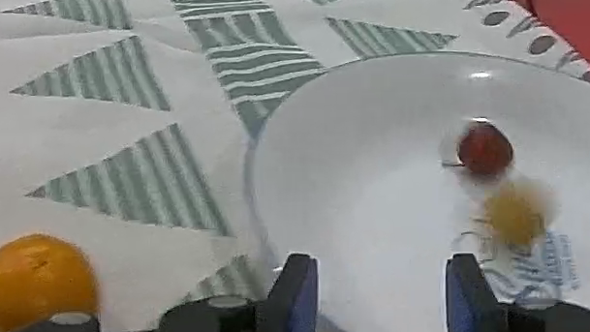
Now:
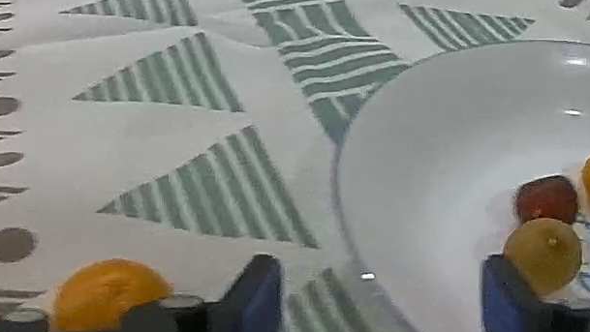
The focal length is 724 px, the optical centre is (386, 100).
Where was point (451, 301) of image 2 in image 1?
[358, 291]
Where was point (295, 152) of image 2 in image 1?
[215, 148]
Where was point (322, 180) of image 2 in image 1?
[236, 174]
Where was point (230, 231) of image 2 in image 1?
[151, 218]
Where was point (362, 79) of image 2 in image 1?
[285, 85]
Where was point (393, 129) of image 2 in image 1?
[308, 127]
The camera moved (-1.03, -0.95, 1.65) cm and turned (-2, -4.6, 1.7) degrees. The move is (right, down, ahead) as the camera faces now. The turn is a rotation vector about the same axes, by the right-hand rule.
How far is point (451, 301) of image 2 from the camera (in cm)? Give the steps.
Same point in image 1: (358, 291)
Lens distortion: too large to triangulate
Estimated depth ≈ 23.0 cm
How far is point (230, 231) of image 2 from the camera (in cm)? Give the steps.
Same point in image 1: (151, 218)
Lens distortion: too large to triangulate
Estimated depth ≈ 25.5 cm
